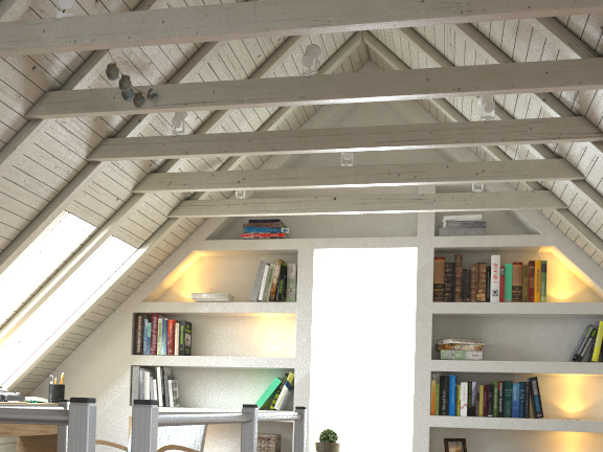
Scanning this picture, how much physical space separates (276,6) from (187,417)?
1.50 m

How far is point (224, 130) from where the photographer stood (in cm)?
493

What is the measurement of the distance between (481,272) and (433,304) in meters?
0.32

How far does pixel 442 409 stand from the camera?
17.4 ft

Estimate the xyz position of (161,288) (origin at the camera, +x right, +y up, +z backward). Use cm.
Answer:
(-88, -39, -578)

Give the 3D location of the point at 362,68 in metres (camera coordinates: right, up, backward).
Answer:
(0.35, 0.91, -5.75)

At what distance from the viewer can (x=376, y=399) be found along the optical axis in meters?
5.71

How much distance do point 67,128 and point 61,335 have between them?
1844 millimetres

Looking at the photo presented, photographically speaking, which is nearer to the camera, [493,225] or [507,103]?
[507,103]

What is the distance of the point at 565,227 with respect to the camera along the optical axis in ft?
17.2

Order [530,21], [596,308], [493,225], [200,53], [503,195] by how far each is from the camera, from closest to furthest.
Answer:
[530,21] < [200,53] < [503,195] < [596,308] < [493,225]

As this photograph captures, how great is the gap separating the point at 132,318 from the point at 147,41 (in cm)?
316

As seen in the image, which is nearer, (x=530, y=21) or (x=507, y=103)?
(x=530, y=21)

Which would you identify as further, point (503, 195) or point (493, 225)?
point (493, 225)

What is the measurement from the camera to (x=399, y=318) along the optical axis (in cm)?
573

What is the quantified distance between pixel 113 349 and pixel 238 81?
2.79 m

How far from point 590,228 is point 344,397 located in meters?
1.79

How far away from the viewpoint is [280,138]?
3917mm

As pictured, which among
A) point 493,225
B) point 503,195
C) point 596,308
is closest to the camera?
point 503,195

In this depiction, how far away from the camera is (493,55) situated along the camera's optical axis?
12.8 ft

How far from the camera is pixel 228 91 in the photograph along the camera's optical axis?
11.0 ft

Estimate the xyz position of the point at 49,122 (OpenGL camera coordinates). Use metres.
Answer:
(-0.96, 0.39, -3.54)

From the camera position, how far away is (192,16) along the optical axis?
2.76m
